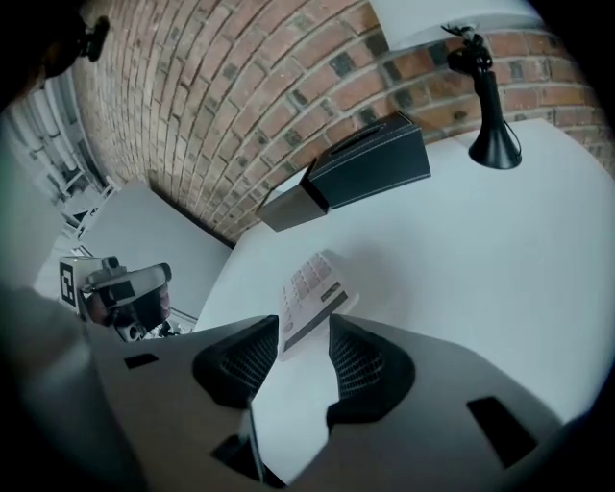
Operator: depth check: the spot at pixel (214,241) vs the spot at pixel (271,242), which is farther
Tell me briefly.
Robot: The spot at pixel (214,241) is the farther one.
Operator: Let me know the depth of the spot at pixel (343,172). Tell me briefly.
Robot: About 9.2 in.
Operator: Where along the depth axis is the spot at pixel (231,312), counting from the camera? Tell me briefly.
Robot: I'd say 14.7 in.
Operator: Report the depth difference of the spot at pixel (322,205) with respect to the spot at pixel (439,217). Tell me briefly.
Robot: It's 6.4 in deeper.
